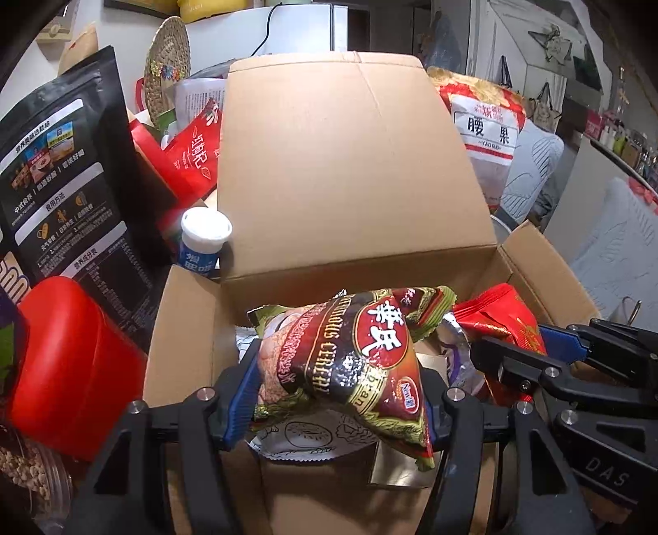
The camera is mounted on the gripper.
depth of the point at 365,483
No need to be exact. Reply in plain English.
14 centimetres.

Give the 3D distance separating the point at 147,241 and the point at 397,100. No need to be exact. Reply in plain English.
Just about 26 centimetres.

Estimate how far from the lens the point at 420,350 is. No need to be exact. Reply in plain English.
Looks like 22 centimetres.

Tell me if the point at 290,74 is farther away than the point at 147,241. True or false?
True.

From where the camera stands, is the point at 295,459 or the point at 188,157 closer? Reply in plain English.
The point at 295,459 is nearer.

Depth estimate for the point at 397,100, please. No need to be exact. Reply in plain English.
Estimated at 20 centimetres.

